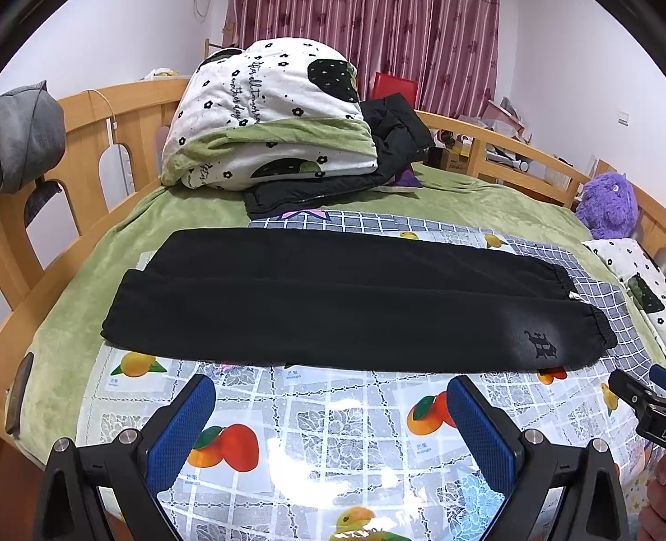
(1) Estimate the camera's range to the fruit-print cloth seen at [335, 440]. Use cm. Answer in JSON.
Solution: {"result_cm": 25.0}
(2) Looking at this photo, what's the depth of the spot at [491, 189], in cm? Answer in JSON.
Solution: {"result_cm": 99.6}
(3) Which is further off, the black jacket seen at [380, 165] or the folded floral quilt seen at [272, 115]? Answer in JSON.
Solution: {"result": "black jacket"}
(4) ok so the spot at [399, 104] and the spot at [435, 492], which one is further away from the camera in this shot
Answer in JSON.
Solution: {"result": "spot at [399, 104]"}
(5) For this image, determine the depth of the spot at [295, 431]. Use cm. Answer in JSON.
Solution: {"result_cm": 25.3}
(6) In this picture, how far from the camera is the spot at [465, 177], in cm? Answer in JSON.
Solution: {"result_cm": 105.3}
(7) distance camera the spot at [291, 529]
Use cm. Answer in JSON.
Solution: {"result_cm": 16.8}
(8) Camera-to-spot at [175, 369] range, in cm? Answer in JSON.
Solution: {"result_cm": 29.5}
